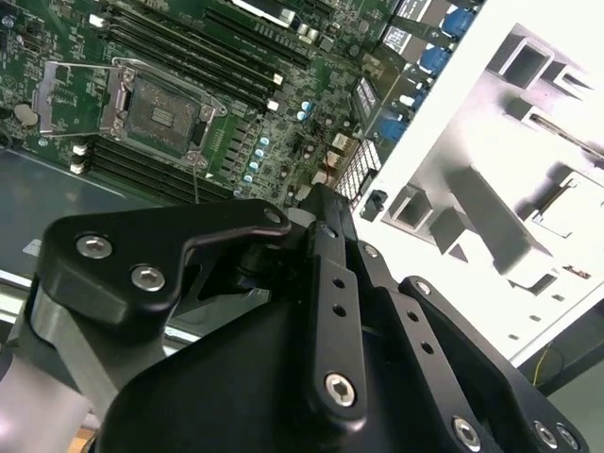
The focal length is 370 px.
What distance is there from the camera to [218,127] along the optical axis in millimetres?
341

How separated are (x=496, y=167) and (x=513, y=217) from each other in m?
0.096

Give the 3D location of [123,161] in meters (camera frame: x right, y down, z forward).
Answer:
(-0.172, -0.061, 0.360)

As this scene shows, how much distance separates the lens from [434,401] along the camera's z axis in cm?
6.7

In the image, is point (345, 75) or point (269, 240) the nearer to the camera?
point (269, 240)

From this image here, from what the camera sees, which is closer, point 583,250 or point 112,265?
point 112,265

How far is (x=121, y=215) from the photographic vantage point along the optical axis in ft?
0.270

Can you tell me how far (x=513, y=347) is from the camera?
0.507m

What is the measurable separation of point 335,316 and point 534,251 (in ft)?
0.737

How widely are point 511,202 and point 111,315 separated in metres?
0.409

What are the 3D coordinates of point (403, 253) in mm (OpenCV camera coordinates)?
(118, 33, 429)

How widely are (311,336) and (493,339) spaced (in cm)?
51.8

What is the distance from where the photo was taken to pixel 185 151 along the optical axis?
0.351 m

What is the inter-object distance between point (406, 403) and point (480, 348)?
3.4 centimetres

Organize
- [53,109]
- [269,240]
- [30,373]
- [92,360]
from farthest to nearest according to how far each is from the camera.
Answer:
[30,373] > [53,109] > [269,240] > [92,360]

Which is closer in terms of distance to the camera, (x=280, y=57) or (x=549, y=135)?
(x=280, y=57)

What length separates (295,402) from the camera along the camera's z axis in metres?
0.063

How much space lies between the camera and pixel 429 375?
0.241ft

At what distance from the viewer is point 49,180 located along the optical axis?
1.132 ft

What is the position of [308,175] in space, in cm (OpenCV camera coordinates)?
(0.7, -4.7, 35.3)

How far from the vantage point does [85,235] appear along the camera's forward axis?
0.073m

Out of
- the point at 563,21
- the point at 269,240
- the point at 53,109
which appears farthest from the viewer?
the point at 53,109

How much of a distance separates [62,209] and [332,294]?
0.323m
